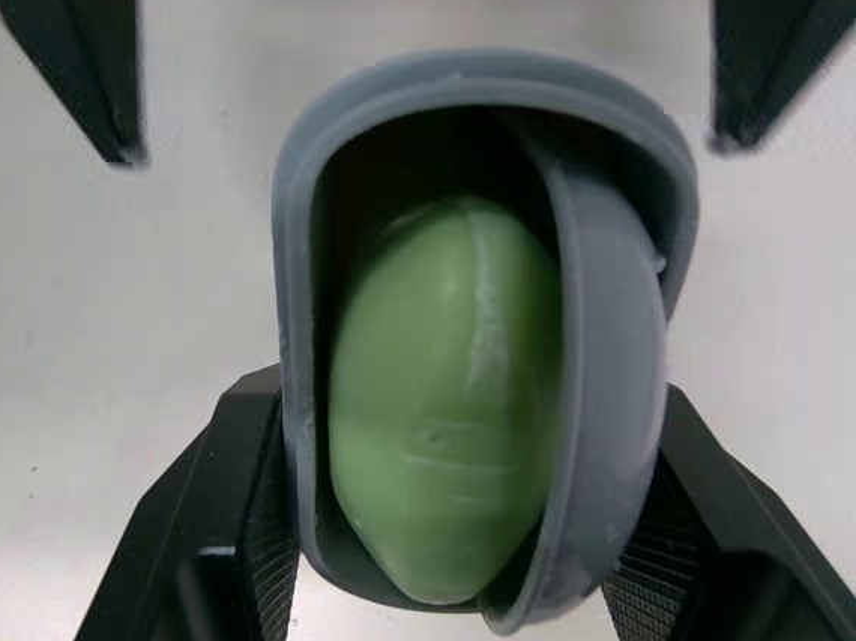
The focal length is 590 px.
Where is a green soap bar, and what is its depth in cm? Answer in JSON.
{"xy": [445, 389], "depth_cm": 5.4}
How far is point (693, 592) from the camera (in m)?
0.059
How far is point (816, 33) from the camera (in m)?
0.064
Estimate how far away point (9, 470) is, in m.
0.150
